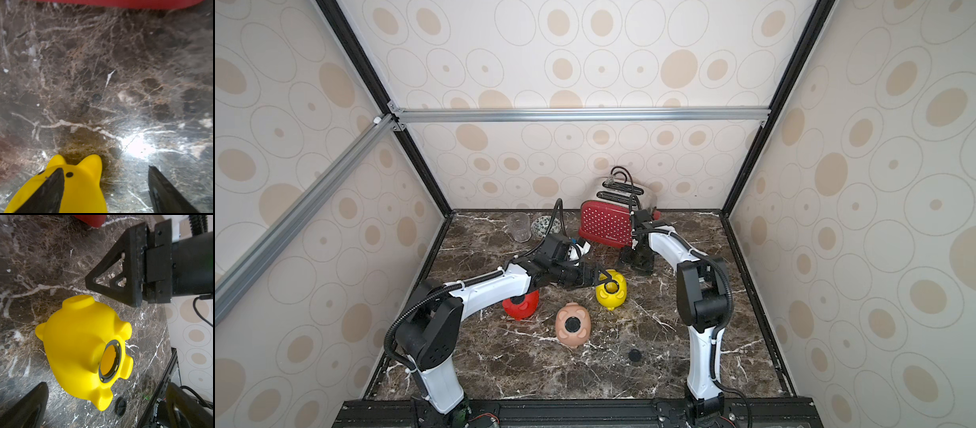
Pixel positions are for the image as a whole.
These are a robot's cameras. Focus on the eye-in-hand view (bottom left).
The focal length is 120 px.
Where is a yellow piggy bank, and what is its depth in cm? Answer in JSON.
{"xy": [77, 344], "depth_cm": 10.7}
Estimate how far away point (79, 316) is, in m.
0.118
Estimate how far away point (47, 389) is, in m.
0.095
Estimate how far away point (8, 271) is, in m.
0.147
